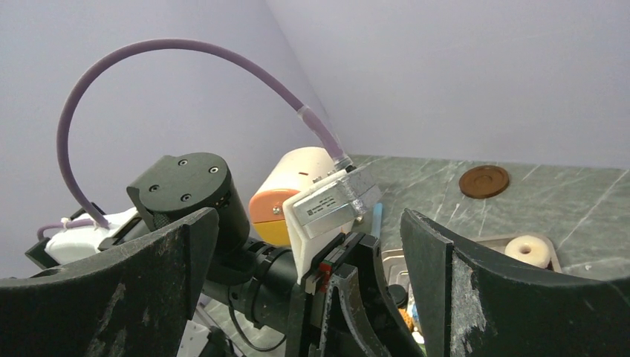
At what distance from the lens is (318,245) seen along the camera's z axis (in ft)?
0.649

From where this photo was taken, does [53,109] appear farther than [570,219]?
Yes

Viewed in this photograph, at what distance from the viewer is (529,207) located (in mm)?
664

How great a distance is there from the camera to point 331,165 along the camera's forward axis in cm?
75.5

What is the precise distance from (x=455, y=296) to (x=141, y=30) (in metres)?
0.908

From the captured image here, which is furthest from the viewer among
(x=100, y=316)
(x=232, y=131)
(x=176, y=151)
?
(x=232, y=131)

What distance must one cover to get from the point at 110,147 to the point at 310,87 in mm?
631

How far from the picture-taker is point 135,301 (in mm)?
85

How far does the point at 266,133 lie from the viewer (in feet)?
3.308

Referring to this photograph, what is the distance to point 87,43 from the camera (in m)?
0.699

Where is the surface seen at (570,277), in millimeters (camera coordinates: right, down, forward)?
(55, 22, 71)

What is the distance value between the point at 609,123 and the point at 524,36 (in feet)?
0.760

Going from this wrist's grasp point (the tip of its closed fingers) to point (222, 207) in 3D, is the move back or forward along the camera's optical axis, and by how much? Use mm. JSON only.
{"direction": "forward", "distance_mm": 55}

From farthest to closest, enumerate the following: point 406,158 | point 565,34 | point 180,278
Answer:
point 406,158, point 565,34, point 180,278

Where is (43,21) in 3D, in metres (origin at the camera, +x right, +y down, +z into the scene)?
(-0.566, -0.316, 0.651)

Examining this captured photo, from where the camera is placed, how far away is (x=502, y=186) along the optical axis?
2.388 feet

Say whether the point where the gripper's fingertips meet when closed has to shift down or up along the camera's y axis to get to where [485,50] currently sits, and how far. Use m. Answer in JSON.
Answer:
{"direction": "up", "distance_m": 0.285}

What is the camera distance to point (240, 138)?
953mm

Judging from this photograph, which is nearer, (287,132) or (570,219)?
(570,219)

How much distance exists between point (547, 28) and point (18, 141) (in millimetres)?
1040

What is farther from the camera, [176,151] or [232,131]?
[232,131]

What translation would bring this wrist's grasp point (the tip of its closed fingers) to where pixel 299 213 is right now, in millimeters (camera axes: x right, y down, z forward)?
(-6, 2, 34)

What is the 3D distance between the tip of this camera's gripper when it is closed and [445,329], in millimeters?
74

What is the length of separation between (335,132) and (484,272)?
1132 millimetres

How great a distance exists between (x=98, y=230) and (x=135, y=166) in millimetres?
495

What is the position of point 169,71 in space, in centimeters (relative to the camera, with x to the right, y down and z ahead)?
(-38.3, -26.7, 81.3)

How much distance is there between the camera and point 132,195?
0.684ft
